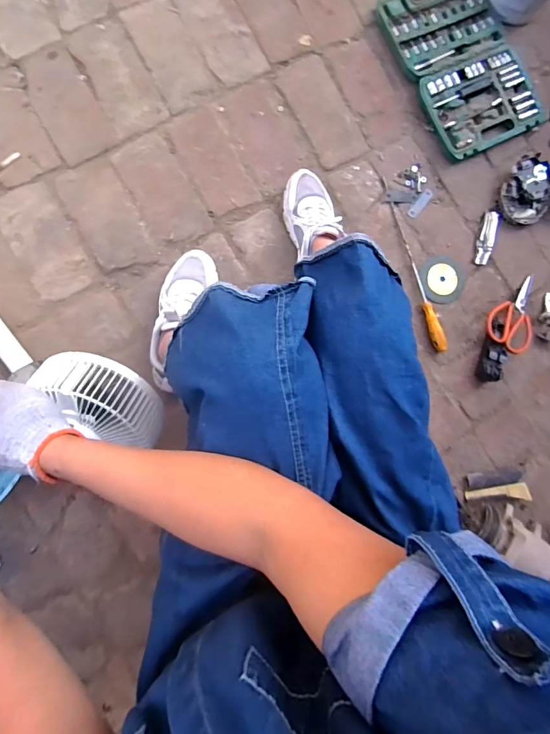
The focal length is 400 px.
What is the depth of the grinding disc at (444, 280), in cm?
87.9
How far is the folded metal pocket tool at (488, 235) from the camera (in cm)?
88.7
